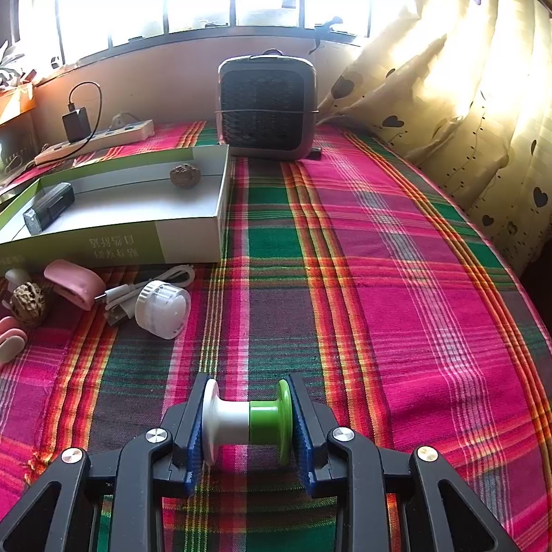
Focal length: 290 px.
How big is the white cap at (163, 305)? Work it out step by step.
Actual span: about 2.6 cm
Opposite edges: (152, 333), (171, 285)
Apparent span = sqrt((171 - 152)^2 + (333 - 285)^2) = 52 px
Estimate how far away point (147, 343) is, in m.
0.147
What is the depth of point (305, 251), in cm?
19.3
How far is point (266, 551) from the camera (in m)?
0.081
